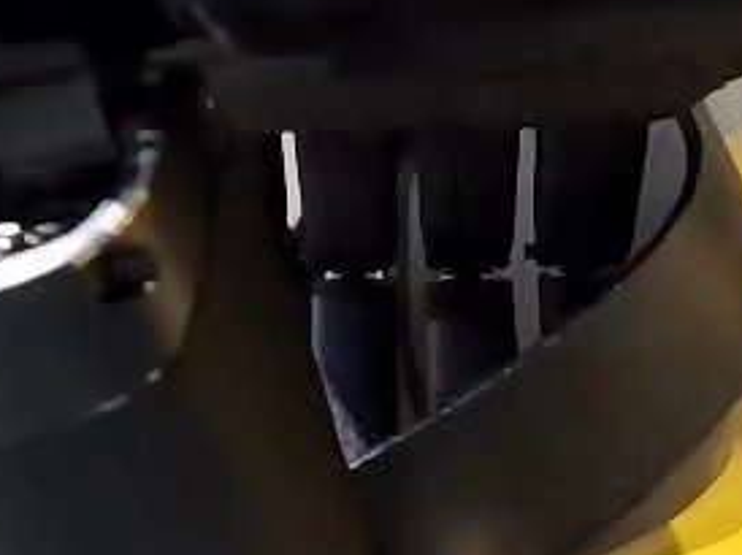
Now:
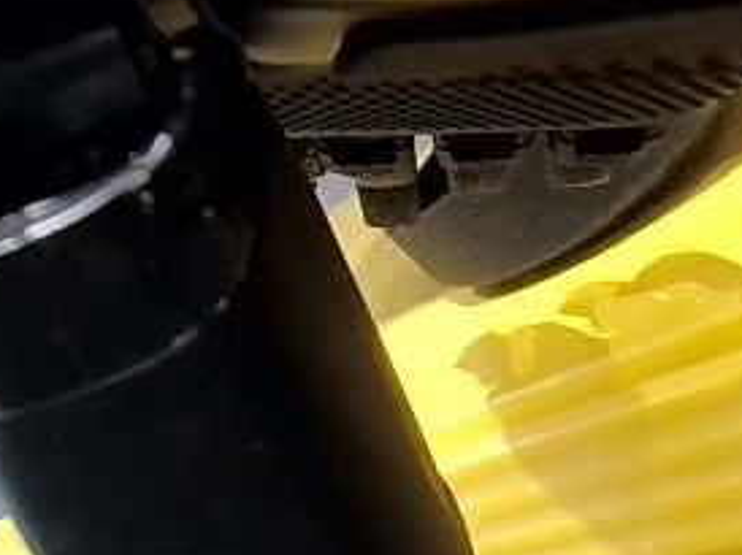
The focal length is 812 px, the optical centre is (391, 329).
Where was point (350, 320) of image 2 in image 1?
on the gripper
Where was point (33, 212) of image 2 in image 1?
moved
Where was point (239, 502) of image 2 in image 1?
on the gripper
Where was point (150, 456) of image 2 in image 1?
on the gripper
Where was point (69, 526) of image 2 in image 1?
on the gripper
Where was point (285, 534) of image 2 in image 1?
on the gripper
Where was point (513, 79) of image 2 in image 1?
on the gripper
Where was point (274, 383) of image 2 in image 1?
on the gripper
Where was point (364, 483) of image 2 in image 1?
on the gripper
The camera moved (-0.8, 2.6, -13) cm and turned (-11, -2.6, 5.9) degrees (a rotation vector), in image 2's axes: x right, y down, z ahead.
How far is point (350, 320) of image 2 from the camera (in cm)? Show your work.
In image 1: it moves with the camera, so can't triangulate
Depth by eye ≈ 6.6 cm
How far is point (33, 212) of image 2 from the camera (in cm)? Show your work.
In image 1: it moved, so can't triangulate
Depth by eye ≈ 5.3 cm
